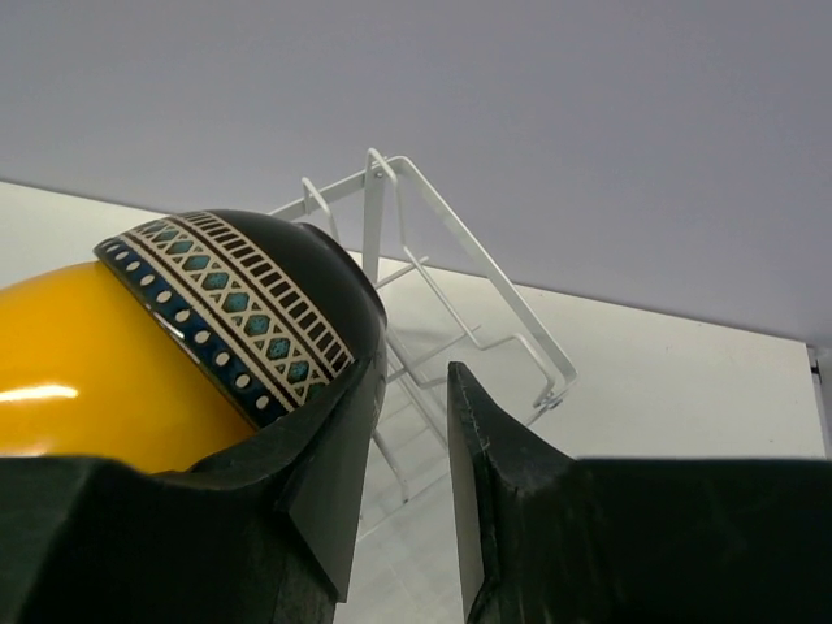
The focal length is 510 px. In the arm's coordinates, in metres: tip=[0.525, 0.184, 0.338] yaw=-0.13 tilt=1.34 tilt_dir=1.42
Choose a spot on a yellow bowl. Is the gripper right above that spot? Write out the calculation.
Yellow bowl: at (117, 377)
Where the gripper would land: (389, 498)
Offset right in the picture ≈ -0.072 m
Offset up in the picture ≈ -0.010 m (as if seen from straight overhead; perspective puts the point's pixel above the landing spot)
Picture right, in the arm's axes = (cos(yaw), sin(yaw)) = (cos(-0.13), sin(-0.13)) = (0.992, -0.130)
Picture up, in the arm's axes = (-sin(yaw), cos(yaw)) = (0.130, 0.992)
Move = offset right · picture right + offset up · picture up = -0.072 · (0.992, -0.130) + (-0.010) · (0.130, 0.992) = (-0.073, -0.001) m
New position = tip + move = (0.525, 0.184) + (-0.073, -0.001) = (0.452, 0.183) m
Length of the move = √((-0.073)² + (-0.001)²) = 0.073 m
Lined up (within 0.02 m)? 0.073 ≥ 0.02, so no
